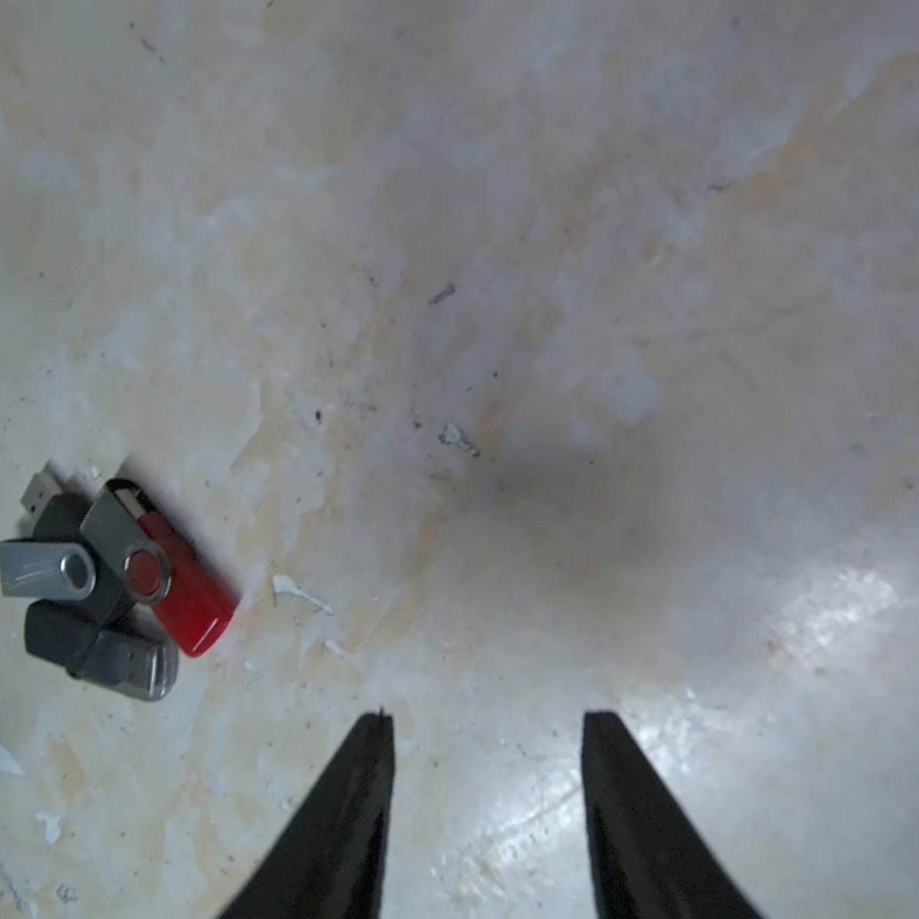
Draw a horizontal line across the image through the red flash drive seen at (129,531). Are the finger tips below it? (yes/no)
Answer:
Yes.
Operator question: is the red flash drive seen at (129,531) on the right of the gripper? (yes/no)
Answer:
No.
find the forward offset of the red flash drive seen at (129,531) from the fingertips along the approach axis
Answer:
6.3 centimetres along the approach axis.
